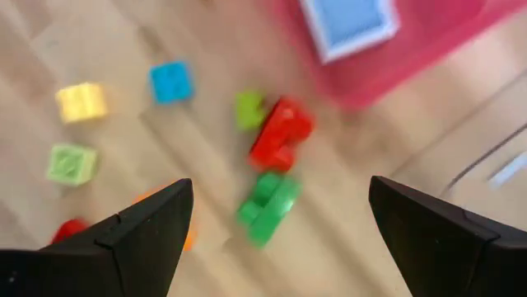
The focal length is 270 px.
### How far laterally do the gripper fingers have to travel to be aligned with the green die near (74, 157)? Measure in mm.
193 left

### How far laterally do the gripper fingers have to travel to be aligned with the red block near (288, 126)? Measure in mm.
11 right

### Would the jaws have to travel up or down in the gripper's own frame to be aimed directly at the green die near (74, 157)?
down

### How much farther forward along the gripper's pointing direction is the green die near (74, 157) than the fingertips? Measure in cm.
14.1

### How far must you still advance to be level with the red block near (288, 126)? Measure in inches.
4.9

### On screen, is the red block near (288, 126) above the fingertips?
yes

